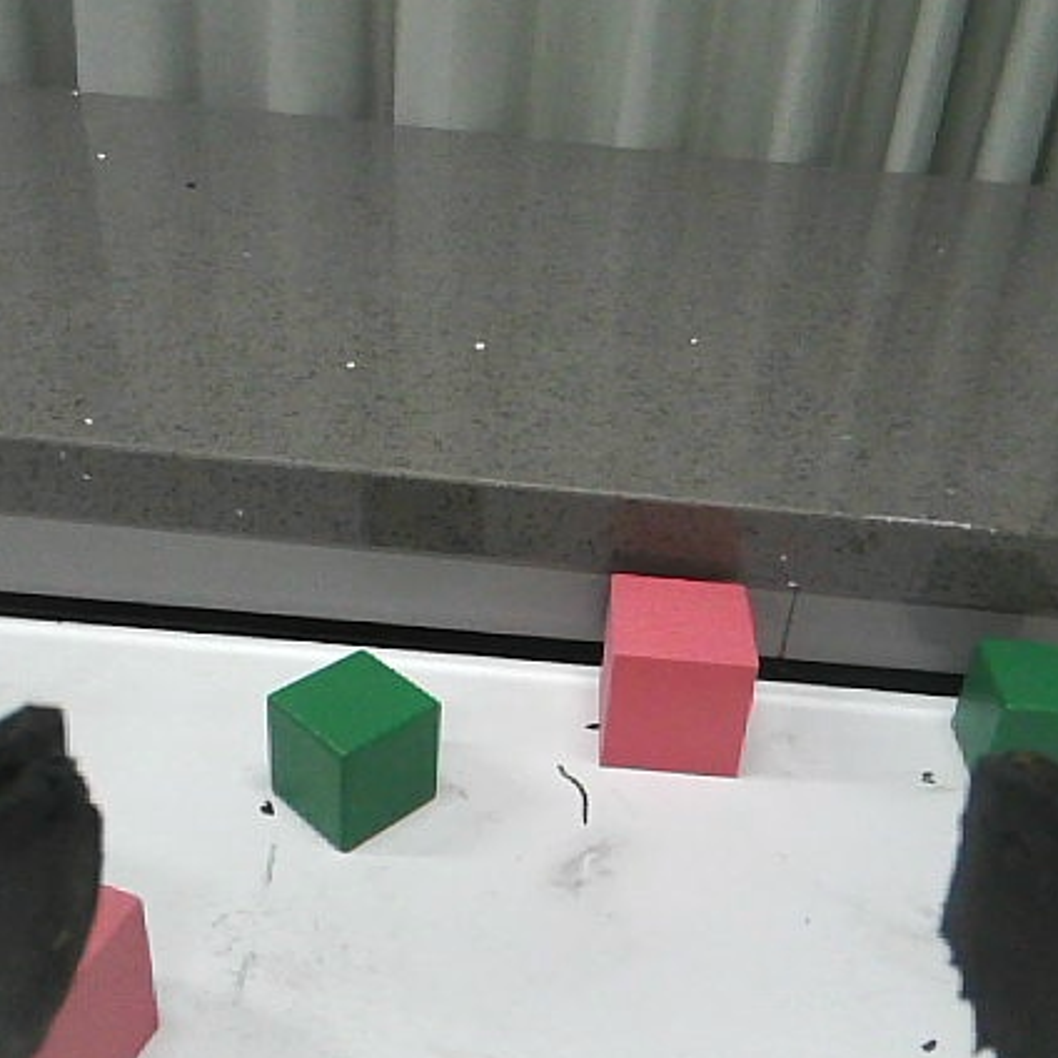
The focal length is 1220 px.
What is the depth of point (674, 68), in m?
1.054
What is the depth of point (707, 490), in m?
0.542
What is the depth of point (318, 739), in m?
0.451
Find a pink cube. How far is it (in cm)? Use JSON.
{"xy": [78, 1029], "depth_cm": 34.8}
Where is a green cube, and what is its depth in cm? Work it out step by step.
Location: (350, 744)
Opposite edges: (276, 792), (432, 699)
Size in pixels = √((432 - 276)² + (792 - 699)²) = 182 px
Real size ≈ 7.3 cm
Depth = focal length · real size / size in pixels = 1220 · 7.3 / 182 = 48.9 cm
